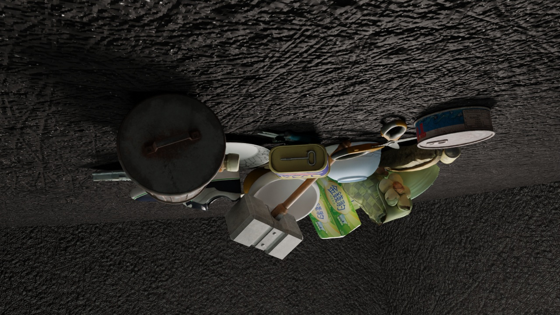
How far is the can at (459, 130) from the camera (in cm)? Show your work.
Edges: (415, 132), (492, 122)
Real size across the view ~ 13.9 cm
Size in pixels = sqrt((492 - 415)**2 + (132 - 122)**2) = 78 px
Focal length ~ 400 px
Depth = focal length * real size / size in pixels = 400 * 13.9 / 78 = 71.3 cm
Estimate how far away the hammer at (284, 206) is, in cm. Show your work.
Edges: (317, 144), (272, 256)
Real size across the view ~ 26.4 cm
Size in pixels = sqrt((317 - 272)**2 + (256 - 144)**2) = 121 px
Depth = focal length * real size / size in pixels = 400 * 26.4 / 121 = 87.3 cm
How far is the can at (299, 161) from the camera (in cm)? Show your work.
Edges: (268, 162), (329, 160)
Real size across the view ~ 11.8 cm
Size in pixels = sqrt((329 - 268)**2 + (162 - 160)**2) = 61 px
Depth = focal length * real size / size in pixels = 400 * 11.8 / 61 = 77.4 cm
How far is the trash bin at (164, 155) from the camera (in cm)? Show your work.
Edges: (116, 146), (225, 146)
Real size across the view ~ 15.7 cm
Size in pixels = 225 - 116 = 109 px
Depth = focal length * real size / size in pixels = 400 * 15.7 / 109 = 57.6 cm
